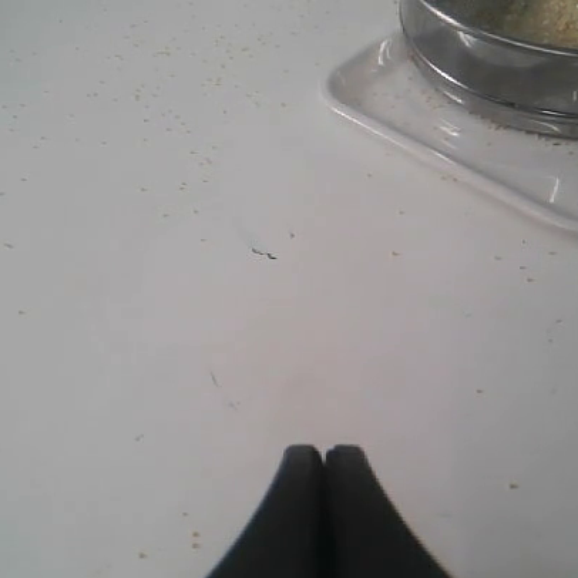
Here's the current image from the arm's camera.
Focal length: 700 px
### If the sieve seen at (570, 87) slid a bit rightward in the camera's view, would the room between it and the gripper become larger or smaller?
Larger.

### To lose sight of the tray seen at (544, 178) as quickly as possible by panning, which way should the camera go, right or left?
Left.

